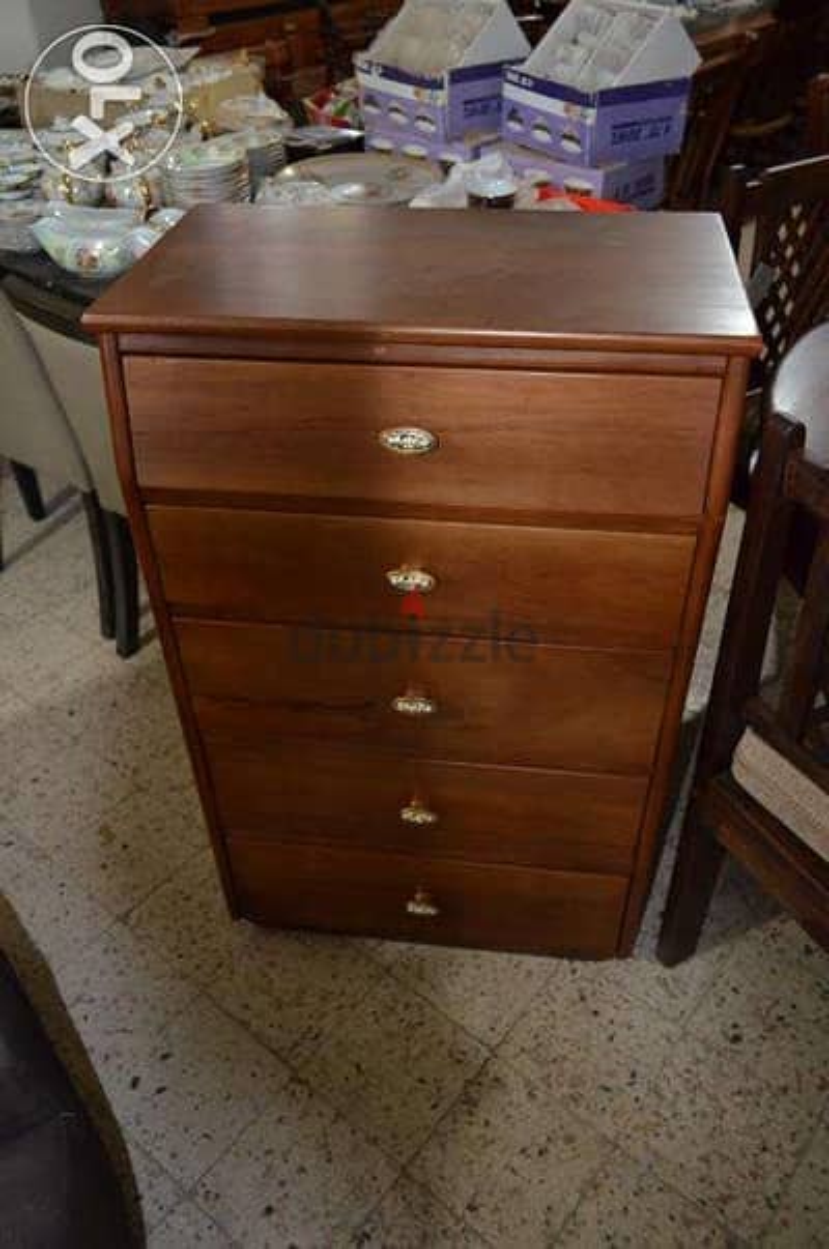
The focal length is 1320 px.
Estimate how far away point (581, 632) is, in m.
1.879
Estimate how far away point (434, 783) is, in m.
2.134
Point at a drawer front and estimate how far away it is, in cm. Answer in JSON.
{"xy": [440, 402], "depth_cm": 168.5}
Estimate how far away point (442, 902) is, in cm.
234.2
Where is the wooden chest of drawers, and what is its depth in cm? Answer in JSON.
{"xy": [430, 549], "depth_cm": 182.0}
